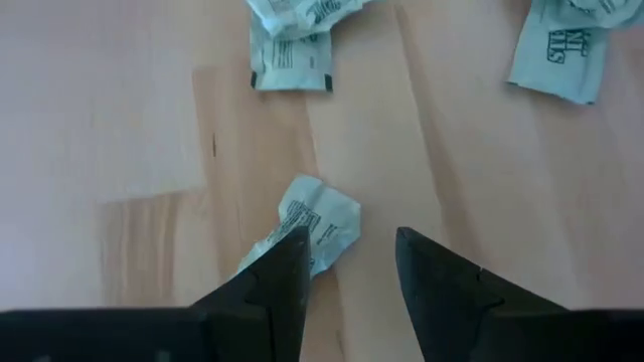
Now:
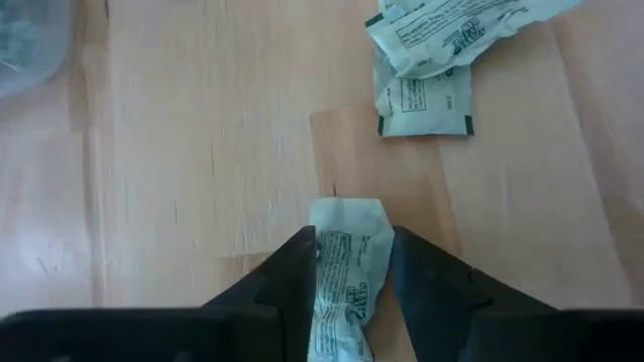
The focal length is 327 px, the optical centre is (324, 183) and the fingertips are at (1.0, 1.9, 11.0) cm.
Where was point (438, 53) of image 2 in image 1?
[302, 20]
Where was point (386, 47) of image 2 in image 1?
[260, 12]
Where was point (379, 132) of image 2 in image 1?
[252, 85]
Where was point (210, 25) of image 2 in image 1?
out of view
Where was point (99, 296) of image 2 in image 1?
out of view
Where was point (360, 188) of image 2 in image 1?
[238, 139]
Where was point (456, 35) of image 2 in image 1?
[316, 6]
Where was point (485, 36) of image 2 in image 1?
[341, 10]
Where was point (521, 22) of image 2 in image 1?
[366, 0]
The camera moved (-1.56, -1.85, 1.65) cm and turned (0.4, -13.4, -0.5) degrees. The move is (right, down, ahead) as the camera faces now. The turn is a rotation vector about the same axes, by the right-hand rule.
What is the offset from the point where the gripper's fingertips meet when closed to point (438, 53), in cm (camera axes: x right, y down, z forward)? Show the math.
Match in image 1: (302, 20)
Lens distortion: small
Without the rotation = (302, 20) rotated by (-0.4, 13.4, 0.5) degrees = (380, 21)
Parallax in x = 380 − 438 = -58 px
Pixels from centre = 380 − 324 = 56 px
Depth = (focal length × move right − pixels from centre × move ahead) ÷ parallax = (327 × (-1.56) − 56 × 1.65) ÷ (-58) = (-510.12 − 92.4) ÷ (-58) = -602.52 ÷ (-58) = 10.4 cm
Right of the camera = (x − centre x) × depth ÷ focal length = (438 − 324) × 10.4 ÷ 327 = 3.6 cm
Down from the camera = (y − centre y) × depth ÷ focal length = (53 − 183) × 10.4 ÷ 327 = -4.1 cm
From the fingertips = (right, down, depth) − fingertips = (3.6, -4.1, 10.4) − (1.0, 1.9, 11.0) = (2.6, -6.0, -0.6) cm
If I closed now, would that point be between the fingertips? no
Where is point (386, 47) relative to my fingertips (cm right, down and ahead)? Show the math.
Match in image 1: (260, 12)
Lens distortion: small
Without the rotation = (260, 12) rotated by (-0.4, 13.4, 0.5) degrees = (339, 18)
Parallax in x = 339 − 386 = -47 px
Pixels from centre = 339 − 324 = 15 px
Depth = (focal length × move right − pixels from centre × move ahead) ÷ parallax = (327 × (-1.56) − 15 × 1.65) ÷ (-47) = (-510.12 − 24.75) ÷ (-47) = -534.87 ÷ (-47) = 11.4 cm
Right of the camera = (x − centre x) × depth ÷ focal length = (386 − 324) × 11.4 ÷ 327 = 2.2 cm
Down from the camera = (y − centre y) × depth ÷ focal length = (47 − 183) × 11.4 ÷ 327 = -4.7 cm
From the fingertips = (right, down, depth) − fingertips = (2.2, -4.7, 11.4) − (1.0, 1.9, 11.0) = (1.2, -6.6, 0.4) cm
If I closed now, would that point be between the fingertips? no
